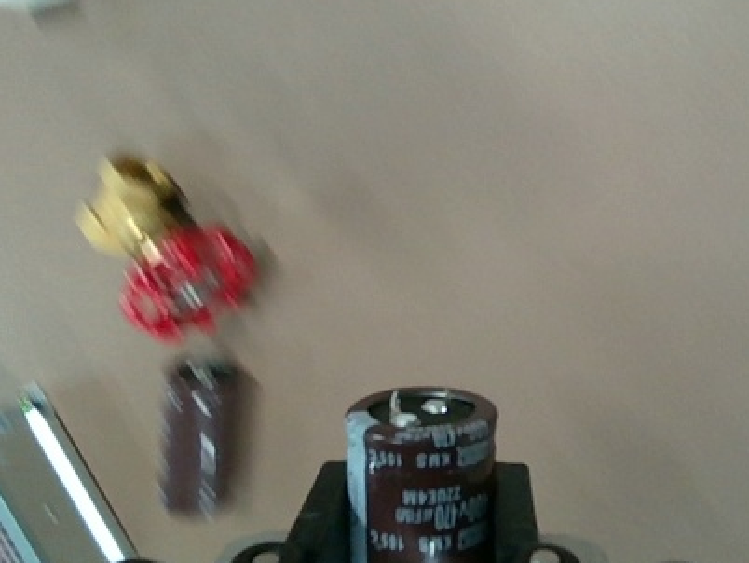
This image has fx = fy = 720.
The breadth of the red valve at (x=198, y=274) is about 4.9 centimetres.
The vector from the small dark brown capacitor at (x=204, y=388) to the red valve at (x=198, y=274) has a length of 5.7 centimetres.
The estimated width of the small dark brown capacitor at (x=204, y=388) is 2.7 centimetres.
